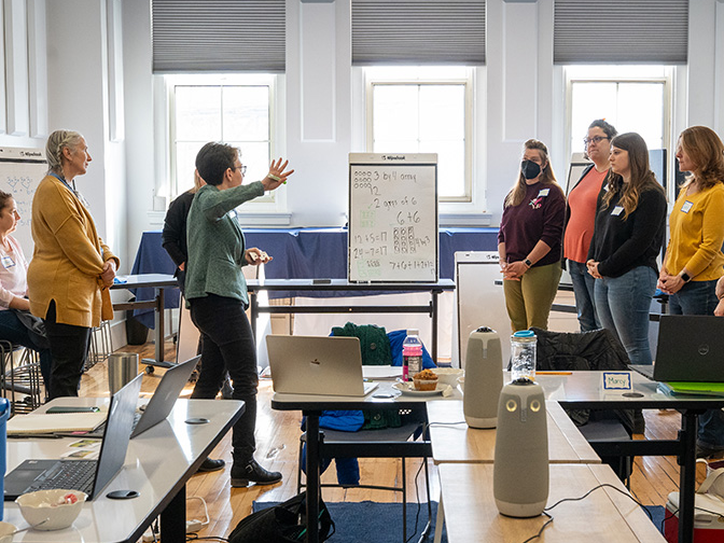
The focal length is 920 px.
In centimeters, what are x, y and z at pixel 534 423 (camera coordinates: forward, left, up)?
(174, -33, -29)

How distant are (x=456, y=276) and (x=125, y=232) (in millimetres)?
3227

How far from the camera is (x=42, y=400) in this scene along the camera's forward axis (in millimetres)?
5882

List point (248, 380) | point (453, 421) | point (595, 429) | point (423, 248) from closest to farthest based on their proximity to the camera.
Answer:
point (453, 421) → point (595, 429) → point (248, 380) → point (423, 248)

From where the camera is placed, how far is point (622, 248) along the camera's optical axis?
14.0ft

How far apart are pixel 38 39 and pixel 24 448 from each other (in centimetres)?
554

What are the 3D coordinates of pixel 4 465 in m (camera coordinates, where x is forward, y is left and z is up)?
(1.70, 0.64, -0.35)

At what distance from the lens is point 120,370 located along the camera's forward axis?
2.51 meters

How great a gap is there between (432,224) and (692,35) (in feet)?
10.7

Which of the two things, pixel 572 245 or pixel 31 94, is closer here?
pixel 572 245

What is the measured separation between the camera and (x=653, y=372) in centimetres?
291

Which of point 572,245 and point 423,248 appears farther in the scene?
point 423,248

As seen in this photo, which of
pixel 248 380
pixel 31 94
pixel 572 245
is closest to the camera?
pixel 248 380

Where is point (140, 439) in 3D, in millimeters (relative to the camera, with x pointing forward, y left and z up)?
(2318, 543, -413)

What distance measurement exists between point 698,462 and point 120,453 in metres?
2.40

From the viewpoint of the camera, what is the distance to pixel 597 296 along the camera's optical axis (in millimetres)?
4568

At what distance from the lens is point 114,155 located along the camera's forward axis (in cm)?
770

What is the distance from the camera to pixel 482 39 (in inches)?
301

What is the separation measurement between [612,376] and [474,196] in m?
4.97

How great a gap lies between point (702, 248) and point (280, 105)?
15.2 feet

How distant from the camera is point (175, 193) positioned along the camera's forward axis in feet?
26.6

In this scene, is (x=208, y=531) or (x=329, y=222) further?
(x=329, y=222)

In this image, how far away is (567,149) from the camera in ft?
25.3
